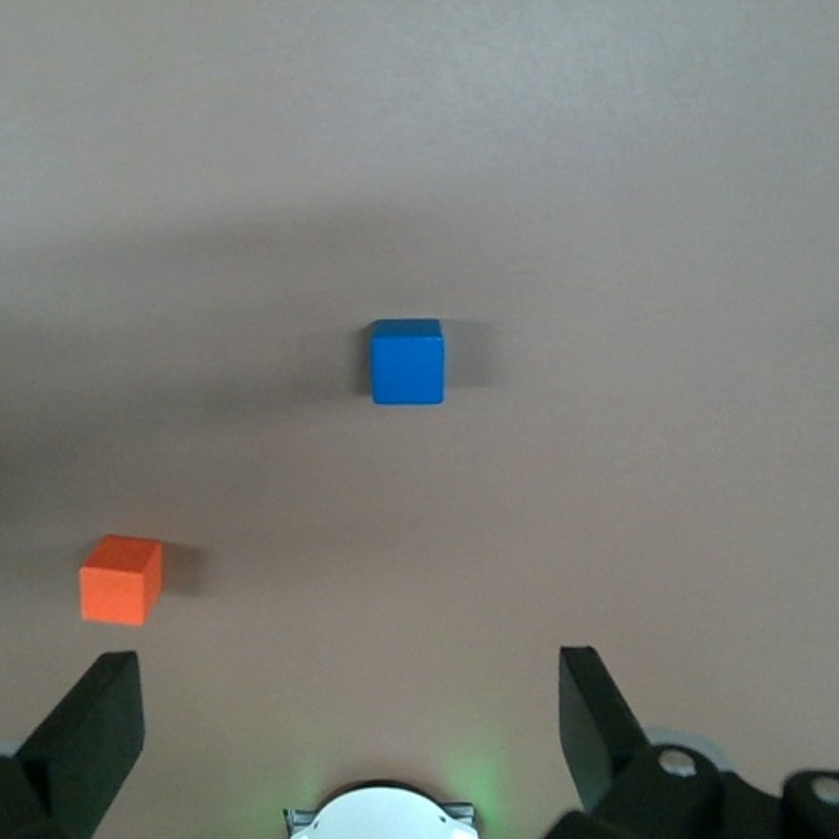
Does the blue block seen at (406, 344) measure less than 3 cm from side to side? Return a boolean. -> false
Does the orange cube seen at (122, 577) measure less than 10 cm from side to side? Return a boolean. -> true
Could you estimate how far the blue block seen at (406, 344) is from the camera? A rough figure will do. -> about 48 cm
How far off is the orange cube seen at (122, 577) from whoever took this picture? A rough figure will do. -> about 56 cm
